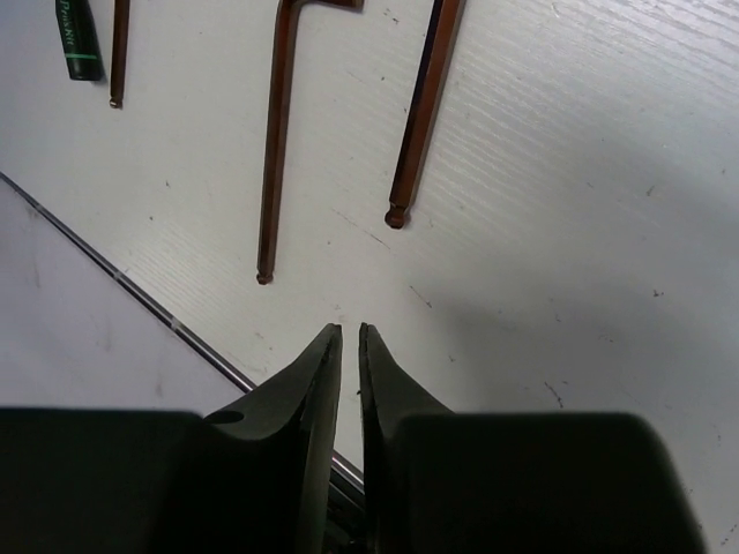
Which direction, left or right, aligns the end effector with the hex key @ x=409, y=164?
right
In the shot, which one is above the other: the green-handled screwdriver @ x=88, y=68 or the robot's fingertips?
the green-handled screwdriver @ x=88, y=68
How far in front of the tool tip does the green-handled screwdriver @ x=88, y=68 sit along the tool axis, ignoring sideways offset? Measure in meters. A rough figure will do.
0.18 m
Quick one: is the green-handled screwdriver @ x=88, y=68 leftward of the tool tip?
yes
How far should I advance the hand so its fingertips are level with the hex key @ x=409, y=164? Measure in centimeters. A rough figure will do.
8 cm
